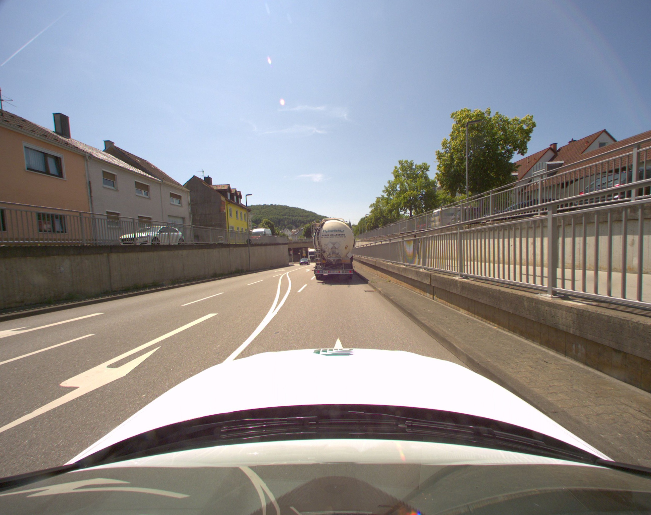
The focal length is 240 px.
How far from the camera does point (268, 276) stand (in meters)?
19.8

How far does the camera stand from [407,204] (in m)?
27.0

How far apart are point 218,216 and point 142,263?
3019 centimetres

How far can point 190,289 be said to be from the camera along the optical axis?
12.2 meters

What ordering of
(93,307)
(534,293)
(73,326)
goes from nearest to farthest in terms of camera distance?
1. (534,293)
2. (73,326)
3. (93,307)

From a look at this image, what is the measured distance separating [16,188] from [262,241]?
70.7ft

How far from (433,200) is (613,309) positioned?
91.1ft

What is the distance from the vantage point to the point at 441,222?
14.8 metres

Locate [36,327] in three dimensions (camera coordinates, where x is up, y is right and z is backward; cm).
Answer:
(-162, -671, -557)

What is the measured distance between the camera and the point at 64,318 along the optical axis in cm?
642

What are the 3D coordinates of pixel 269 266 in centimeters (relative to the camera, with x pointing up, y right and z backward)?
(-156, -891, -3579)

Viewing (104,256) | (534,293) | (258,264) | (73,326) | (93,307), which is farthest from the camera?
(258,264)

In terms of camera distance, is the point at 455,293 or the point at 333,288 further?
the point at 333,288

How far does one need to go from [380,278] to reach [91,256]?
1364 centimetres

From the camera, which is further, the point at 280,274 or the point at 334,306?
the point at 280,274

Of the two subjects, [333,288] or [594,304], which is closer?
[594,304]

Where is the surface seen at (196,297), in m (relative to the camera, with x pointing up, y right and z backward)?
(-1.64, -5.39, -9.79)

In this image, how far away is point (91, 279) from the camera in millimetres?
9660

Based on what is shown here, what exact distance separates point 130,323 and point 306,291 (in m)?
6.44

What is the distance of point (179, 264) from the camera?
1522 cm

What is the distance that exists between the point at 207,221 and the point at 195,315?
126 ft

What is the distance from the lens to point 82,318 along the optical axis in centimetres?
642

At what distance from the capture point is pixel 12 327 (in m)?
5.66
